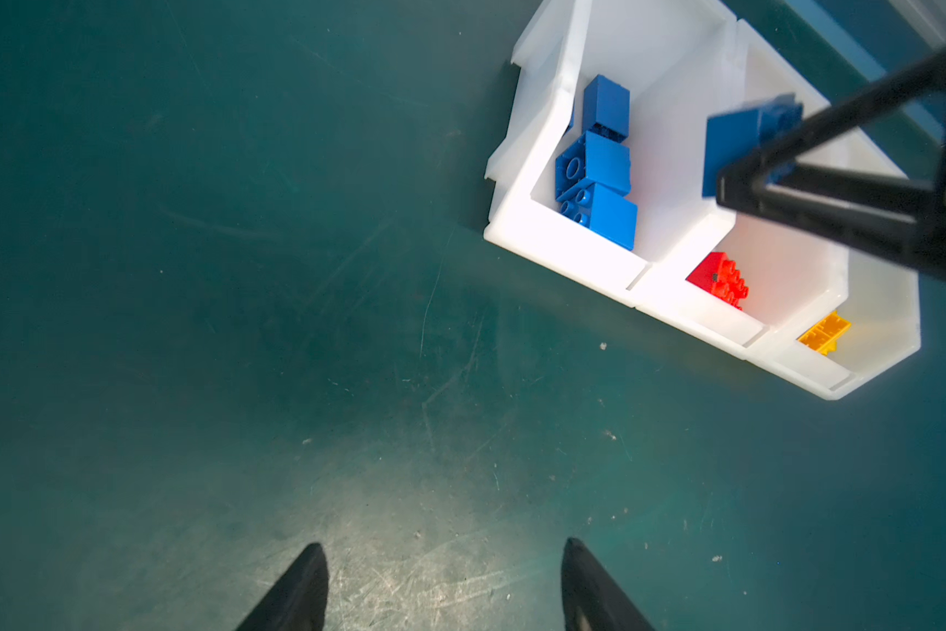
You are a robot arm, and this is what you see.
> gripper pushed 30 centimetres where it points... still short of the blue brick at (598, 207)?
No
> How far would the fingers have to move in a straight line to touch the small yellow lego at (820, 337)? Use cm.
39.3 centimetres.
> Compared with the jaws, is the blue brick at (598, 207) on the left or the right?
Should be right.
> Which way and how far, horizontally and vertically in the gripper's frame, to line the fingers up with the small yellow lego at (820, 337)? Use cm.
You'd move 32.5 centimetres to the right and 5.5 centimetres down.
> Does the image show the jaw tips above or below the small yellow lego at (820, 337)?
In the image, the jaw tips are below the small yellow lego at (820, 337).
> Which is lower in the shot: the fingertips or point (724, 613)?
In the shot, point (724, 613) appears lower than the fingertips.
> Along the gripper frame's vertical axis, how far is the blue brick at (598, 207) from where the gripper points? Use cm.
The gripper's vertical error to the blue brick at (598, 207), expressed in its own frame, is 4.9 centimetres up.
